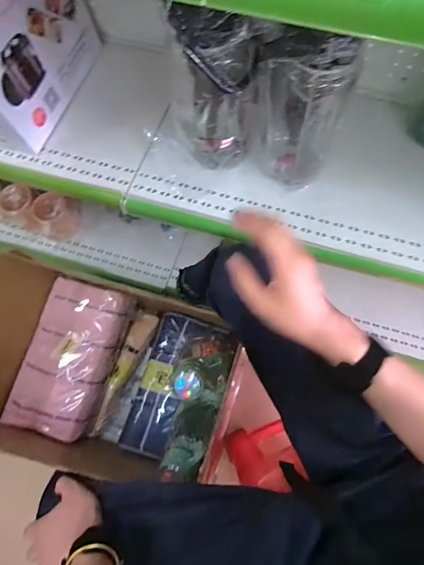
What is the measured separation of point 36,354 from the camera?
89.1 centimetres

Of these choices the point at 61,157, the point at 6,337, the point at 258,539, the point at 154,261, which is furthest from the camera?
the point at 154,261

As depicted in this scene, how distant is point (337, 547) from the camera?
0.43 m

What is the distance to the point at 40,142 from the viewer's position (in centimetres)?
67.4

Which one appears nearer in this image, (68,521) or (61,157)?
(68,521)

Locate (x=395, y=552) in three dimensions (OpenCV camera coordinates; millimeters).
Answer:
(203, 293, 397)

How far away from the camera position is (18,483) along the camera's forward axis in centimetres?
112.7

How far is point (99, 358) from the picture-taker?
2.969 feet

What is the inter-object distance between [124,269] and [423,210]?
2.474 ft

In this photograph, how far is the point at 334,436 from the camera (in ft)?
1.51

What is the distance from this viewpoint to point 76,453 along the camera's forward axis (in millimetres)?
901

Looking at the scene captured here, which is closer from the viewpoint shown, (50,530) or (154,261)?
(50,530)

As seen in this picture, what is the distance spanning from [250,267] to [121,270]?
0.72 m

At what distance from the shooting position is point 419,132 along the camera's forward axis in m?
0.59

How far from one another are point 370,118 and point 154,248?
0.63 metres

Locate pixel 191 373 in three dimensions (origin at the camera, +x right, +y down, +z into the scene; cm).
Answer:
(-3.5, 16.6, 70.1)

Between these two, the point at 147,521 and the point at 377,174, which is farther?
the point at 377,174

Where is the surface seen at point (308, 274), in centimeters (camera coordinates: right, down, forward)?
(9.5, -0.9, 33.8)

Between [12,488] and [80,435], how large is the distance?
0.41 metres

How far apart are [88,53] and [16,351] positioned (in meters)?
0.66

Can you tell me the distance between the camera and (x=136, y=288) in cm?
102.0

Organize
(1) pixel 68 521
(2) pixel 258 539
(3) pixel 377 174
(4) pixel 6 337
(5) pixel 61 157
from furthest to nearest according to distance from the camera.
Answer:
1. (4) pixel 6 337
2. (5) pixel 61 157
3. (3) pixel 377 174
4. (1) pixel 68 521
5. (2) pixel 258 539

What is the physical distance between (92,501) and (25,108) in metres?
0.62
